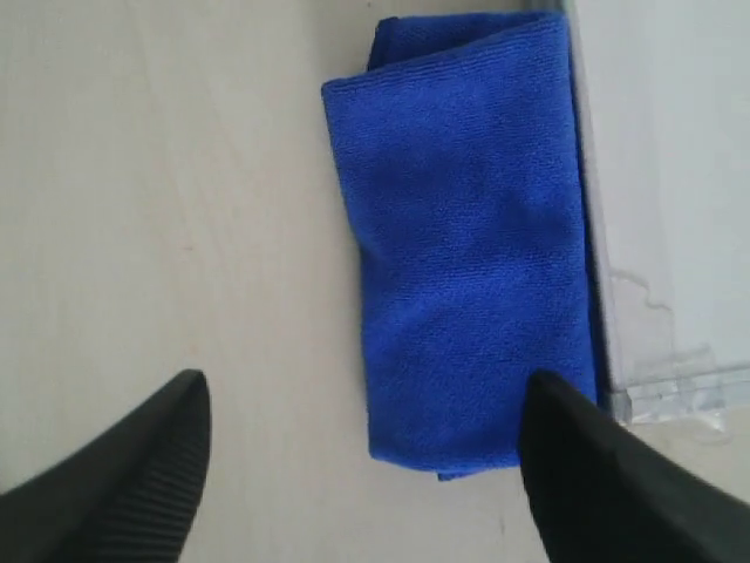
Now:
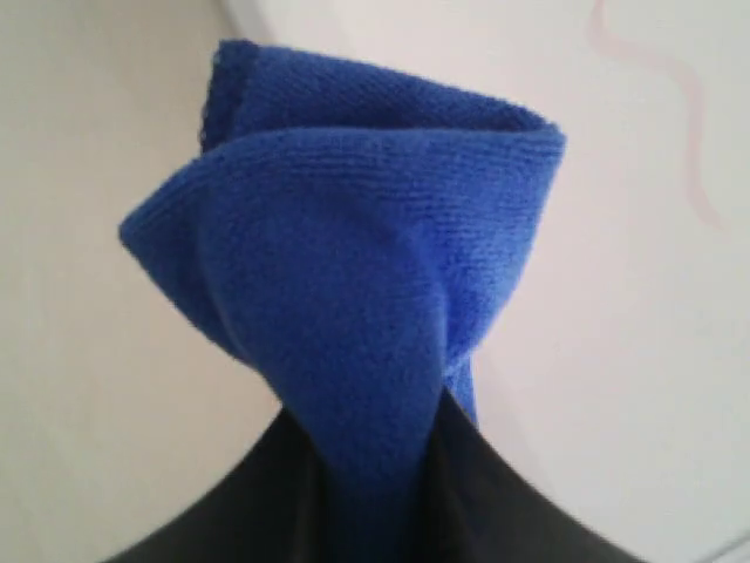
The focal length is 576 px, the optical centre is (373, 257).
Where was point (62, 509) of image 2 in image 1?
[181, 113]
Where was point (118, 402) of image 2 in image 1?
[261, 28]
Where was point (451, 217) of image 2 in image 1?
moved
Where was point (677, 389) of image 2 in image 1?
out of view
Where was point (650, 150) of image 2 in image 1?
out of view
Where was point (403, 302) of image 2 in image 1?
moved
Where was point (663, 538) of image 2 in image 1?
[728, 334]
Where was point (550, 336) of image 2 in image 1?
[702, 110]
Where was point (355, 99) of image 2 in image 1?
moved
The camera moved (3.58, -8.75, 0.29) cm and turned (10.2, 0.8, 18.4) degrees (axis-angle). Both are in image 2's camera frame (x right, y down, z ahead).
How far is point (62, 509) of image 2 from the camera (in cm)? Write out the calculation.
In image 1: (181, 113)
Lens distortion: small
Without the rotation = (181, 113) rotated by (-10.2, -0.8, -18.4) degrees = (157, 284)
Shift in y = 284 − 509 = -225 px
Pixels from centre = 284 − 257 = 27 px
Depth = (focal length × move down − pixels from centre × move ahead) / shift = (576 × (-8.75) − 27 × 0.29) / (-225) = (-5040 − 7.83) / (-225) = -5047.83 / (-225) = 22.4 cm
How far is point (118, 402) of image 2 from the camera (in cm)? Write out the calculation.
In image 1: (261, 28)
Lens distortion: small
Without the rotation = (261, 28) rotated by (-10.2, -0.8, -18.4) degrees = (210, 183)
Shift in y = 183 − 402 = -219 px
Pixels from centre = 183 − 257 = -74 px
Depth = (focal length × move down − pixels from centre × move ahead) / shift = (576 × (-8.75) − (-74) × 0.29) / (-219) = (-5040 − (-21.46)) / (-219) = -5018.54 / (-219) = 22.9 cm
